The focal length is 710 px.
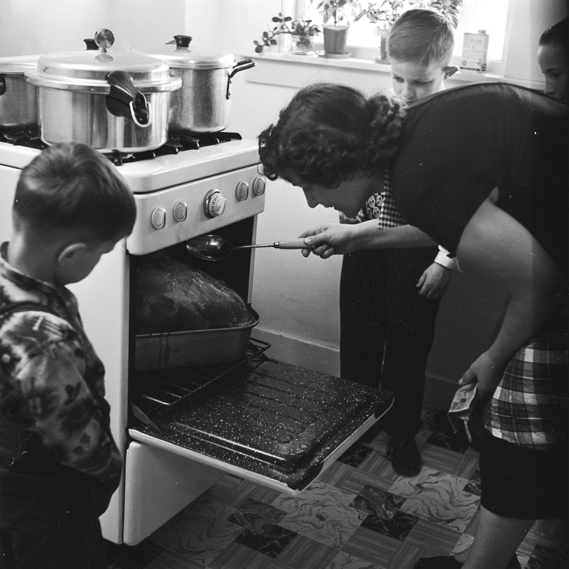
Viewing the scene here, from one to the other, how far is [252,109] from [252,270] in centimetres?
31

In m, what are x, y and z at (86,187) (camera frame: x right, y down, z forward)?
(-0.21, -0.10, 0.77)

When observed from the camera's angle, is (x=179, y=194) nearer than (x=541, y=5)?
No

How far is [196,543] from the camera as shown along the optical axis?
1288 millimetres

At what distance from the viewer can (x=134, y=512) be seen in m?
1.17

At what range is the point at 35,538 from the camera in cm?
85

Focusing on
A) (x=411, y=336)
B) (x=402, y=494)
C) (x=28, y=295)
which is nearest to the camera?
(x=28, y=295)

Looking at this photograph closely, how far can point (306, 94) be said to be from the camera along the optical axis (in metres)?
0.91

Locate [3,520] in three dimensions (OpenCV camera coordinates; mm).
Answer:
(-332, 279, 842)

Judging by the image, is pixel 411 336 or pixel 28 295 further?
pixel 411 336

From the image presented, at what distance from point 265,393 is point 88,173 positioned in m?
0.54

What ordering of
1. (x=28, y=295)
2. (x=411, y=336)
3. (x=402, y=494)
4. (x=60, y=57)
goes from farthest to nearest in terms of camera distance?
(x=402, y=494) > (x=411, y=336) > (x=60, y=57) > (x=28, y=295)

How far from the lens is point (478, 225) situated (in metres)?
0.79

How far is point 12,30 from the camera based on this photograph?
0.93 m

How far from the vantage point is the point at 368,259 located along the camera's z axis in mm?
1311

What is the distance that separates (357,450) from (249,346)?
0.30 metres

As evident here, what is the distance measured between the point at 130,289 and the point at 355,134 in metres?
0.40

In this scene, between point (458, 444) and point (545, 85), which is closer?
point (545, 85)

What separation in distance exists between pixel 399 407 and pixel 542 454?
0.32 metres

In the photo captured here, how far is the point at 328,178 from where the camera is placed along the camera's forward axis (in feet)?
3.04

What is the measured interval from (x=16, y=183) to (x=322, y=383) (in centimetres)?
58

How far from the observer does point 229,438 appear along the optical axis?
1044mm

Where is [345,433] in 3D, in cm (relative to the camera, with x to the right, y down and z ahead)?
(9, 22, 106)
